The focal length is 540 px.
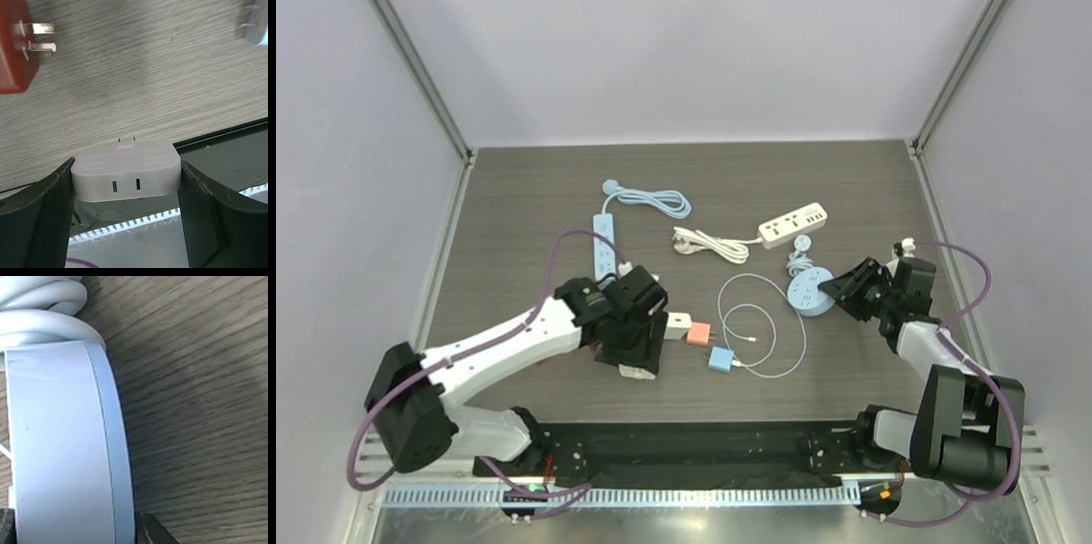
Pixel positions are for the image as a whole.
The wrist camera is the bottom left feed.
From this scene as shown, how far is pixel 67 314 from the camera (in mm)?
193

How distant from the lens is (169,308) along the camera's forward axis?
0.186m

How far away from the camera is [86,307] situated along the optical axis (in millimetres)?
210

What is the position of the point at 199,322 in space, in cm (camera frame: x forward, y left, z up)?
(17.9, -2.1, 2.8)

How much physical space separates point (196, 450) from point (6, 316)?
0.251 ft

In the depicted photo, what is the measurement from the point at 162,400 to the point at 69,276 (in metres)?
0.053

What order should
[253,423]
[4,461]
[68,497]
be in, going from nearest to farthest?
[68,497], [253,423], [4,461]

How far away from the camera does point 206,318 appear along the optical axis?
17.8 centimetres

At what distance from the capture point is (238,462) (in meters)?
0.175

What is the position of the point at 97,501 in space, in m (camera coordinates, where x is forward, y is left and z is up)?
(0.122, 0.008, -0.021)

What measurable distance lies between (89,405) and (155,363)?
65mm

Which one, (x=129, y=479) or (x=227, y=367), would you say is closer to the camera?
(x=129, y=479)

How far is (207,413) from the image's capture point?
7.10 inches

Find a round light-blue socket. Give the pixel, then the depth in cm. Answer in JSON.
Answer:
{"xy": [67, 501], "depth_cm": 12.1}

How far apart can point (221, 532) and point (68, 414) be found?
0.079 meters

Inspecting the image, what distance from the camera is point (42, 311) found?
174 mm

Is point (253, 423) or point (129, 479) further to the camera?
point (253, 423)

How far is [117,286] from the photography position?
0.199m
